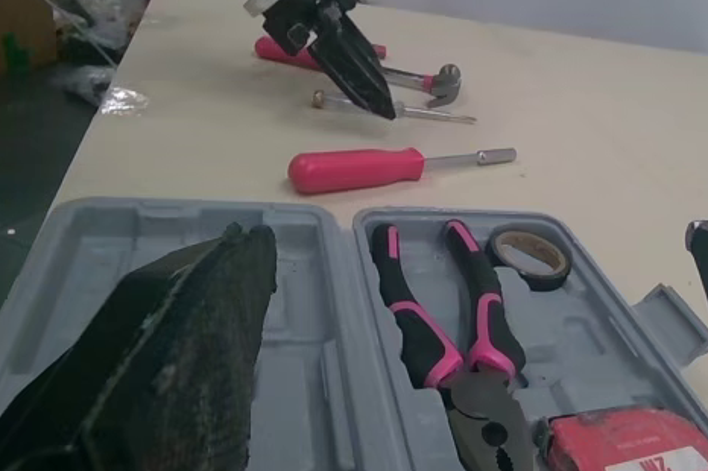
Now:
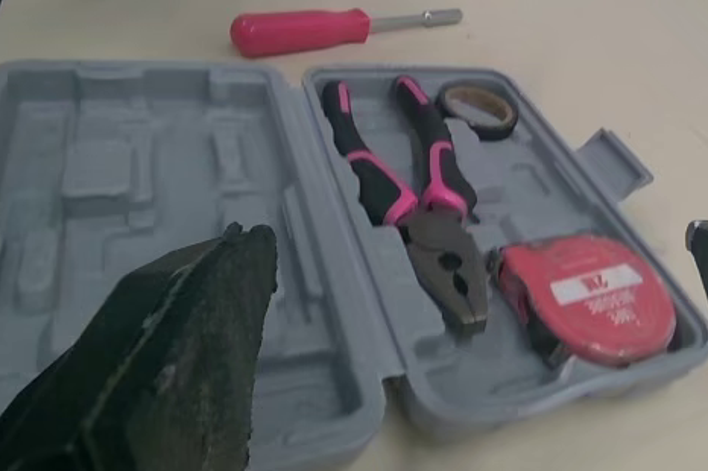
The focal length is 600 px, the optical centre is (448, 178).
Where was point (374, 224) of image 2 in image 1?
[415, 385]
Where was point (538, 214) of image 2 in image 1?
[592, 379]
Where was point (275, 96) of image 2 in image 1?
[325, 239]
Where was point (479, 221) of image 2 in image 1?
[527, 384]
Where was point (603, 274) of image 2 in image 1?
[666, 457]
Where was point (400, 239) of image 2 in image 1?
[441, 404]
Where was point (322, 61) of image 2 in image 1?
[375, 202]
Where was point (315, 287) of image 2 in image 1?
[346, 460]
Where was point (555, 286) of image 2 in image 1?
[611, 470]
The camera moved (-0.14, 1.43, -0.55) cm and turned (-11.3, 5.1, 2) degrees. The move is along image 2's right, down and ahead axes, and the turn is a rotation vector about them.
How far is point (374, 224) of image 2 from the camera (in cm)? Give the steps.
In image 1: (415, 385)
Lens distortion: small
Corrected for the turn = (415, 385) rotated by (11.3, -5.1, -2) degrees = (369, 262)
Shift in y = 262 − 224 = 38 px
Pixels from centre = 262 − 178 = 84 px
Depth = (focal length × move down − pixels from centre × move ahead) ÷ shift = (600 × 1.43 − 84 × (-0.55)) ÷ 38 = (858 − (-46.2)) ÷ 38 = 904.2 ÷ 38 = 23.8 cm
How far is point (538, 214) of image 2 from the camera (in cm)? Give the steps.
In image 1: (592, 379)
Lens distortion: small
Corrected for the turn = (592, 379) rotated by (11.3, -5.1, -2) degrees = (536, 248)
Shift in y = 248 − 214 = 34 px
Pixels from centre = 248 − 178 = 70 px
Depth = (focal length × move down − pixels from centre × move ahead) ÷ shift = (600 × 1.43 − 70 × (-0.55)) ÷ 34 = (858 − (-38.5)) ÷ 34 = 896.5 ÷ 34 = 26.4 cm
